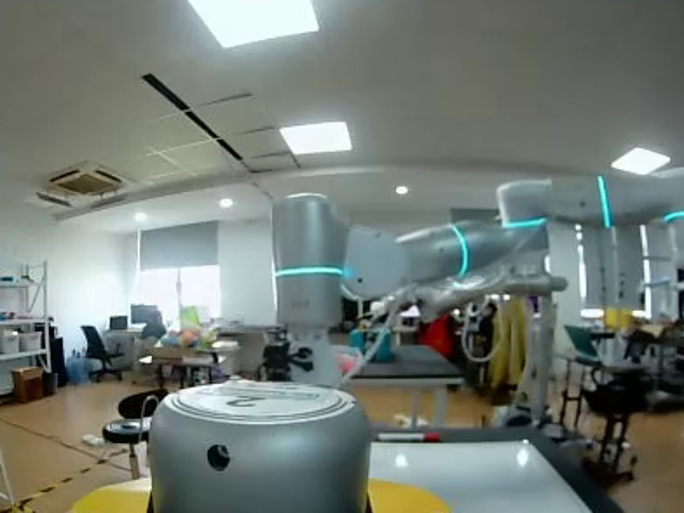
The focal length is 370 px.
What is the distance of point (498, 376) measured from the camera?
3477mm

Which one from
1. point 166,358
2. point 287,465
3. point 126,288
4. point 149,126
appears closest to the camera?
point 287,465

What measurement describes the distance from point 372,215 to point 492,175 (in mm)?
1758

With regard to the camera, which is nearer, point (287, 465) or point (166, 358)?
point (287, 465)

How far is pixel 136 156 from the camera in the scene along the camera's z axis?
3.243m

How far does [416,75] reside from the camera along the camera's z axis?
2434 millimetres

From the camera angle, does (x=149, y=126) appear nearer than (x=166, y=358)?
No

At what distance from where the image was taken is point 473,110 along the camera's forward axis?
2872 mm

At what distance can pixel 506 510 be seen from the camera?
0.407m

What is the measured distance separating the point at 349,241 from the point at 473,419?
2.904m

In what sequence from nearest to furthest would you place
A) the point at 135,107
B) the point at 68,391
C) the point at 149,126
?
the point at 135,107 < the point at 149,126 < the point at 68,391

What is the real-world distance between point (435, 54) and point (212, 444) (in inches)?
103.38

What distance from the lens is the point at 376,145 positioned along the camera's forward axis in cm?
368.2

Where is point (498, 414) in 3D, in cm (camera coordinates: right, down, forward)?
(116.1, 104.3, 229.6)

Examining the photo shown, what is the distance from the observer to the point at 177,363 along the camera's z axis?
200.1 centimetres

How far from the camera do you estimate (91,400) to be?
3.229 metres

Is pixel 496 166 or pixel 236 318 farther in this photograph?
pixel 236 318

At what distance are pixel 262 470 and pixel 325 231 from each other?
1.525ft

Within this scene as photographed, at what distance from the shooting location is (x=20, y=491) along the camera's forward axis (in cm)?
115.3

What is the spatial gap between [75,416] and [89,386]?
1420 millimetres

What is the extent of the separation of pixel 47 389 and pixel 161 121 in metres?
3.428

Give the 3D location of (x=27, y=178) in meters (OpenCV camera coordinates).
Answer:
(-3.359, -1.073, 2.944)

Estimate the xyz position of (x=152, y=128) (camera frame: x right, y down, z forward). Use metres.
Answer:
(-1.552, -1.185, 2.772)
